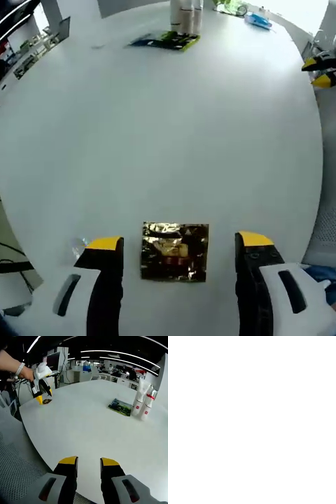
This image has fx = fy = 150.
please estimate depth for pixel (113, 173)
Use centimeters. Return JSON. Answer: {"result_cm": 15.8}
Does the gold sachet near (174, 251) lie beyond 22 cm of the camera? Return JSON. Answer: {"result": false}
Please determine how far apart pixel (100, 59) and the gold sachet near (174, 251) are. Use centimeters. Return JSON. Answer: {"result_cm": 38.6}
What distance separates pixel (113, 173) from the table near (160, 133)? Use centimeters. Return JSON. Answer: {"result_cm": 7.1}
Is pixel (143, 68) further away from the camera than the table near (160, 133)? Return JSON. Answer: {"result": true}
Say the depth of pixel (245, 193). Use centimeters. Return JSON. Answer: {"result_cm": 14.4}
Let me know the depth of pixel (100, 59). Use centimeters. Return JSON. Answer: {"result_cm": 24.9}
